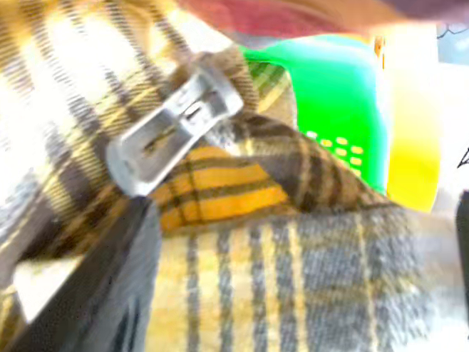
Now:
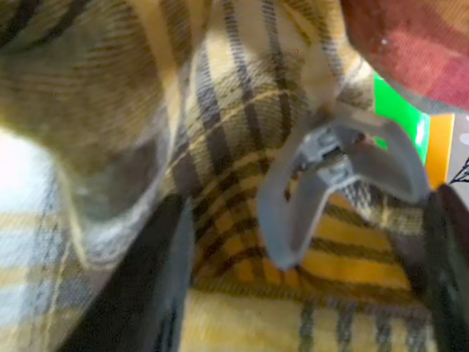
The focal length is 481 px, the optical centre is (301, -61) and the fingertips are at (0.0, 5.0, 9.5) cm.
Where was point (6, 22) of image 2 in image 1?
out of view
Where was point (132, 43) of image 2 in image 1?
out of view
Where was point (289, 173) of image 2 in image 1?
[154, 130]
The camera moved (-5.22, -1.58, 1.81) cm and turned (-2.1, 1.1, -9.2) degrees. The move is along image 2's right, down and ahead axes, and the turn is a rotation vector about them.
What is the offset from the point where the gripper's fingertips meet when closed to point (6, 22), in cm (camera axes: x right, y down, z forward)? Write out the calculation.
Match in image 1: out of view, so can't triangulate
Estimated depth ≈ 8.3 cm
Right of the camera = (x - centre x) * depth / focal length = (6 - 301) * 8.3 / 481 = -5.1 cm
Down from the camera = (y - centre y) * depth / focal length = (22 - (-61)) * 8.3 / 481 = 1.4 cm
Offset = (right, down, depth) - fingertips = (-5.1, 1.4, 8.3) - (0.0, 5.0, 9.5) = (-5.1, -3.6, -1.2) cm
Is that point where the fingertips would close? no
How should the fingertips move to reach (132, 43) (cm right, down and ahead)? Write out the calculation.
Match in image 1: out of view, so can't triangulate
Estimated depth ≈ 8.3 cm
Right of the camera = (x - centre x) * depth / focal length = (132 - 301) * 8.3 / 481 = -2.9 cm
Down from the camera = (y - centre y) * depth / focal length = (43 - (-61)) * 8.3 / 481 = 1.8 cm
Offset = (right, down, depth) - fingertips = (-2.9, 1.8, 8.3) - (0.0, 5.0, 9.5) = (-2.9, -3.2, -1.2) cm
Is that point where the fingertips would close? no
